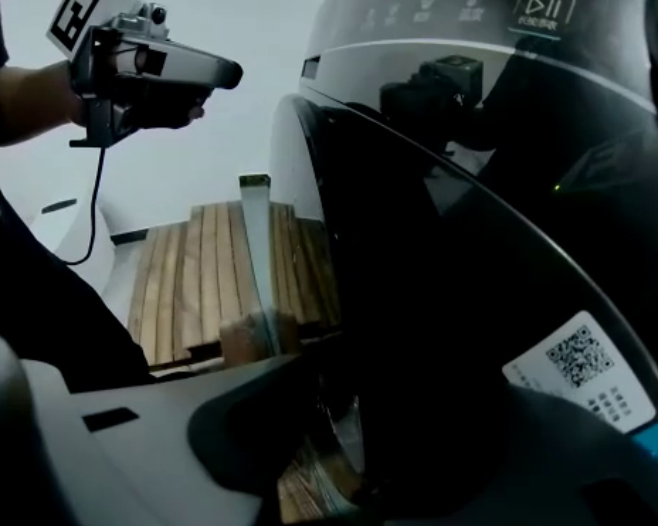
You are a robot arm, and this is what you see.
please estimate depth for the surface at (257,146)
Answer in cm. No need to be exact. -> 124
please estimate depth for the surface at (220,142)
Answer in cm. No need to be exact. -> 113
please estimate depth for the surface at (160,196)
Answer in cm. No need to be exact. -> 120
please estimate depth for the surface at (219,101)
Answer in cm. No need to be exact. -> 96
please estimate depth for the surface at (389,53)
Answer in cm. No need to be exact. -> 8
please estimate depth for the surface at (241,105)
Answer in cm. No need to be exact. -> 103
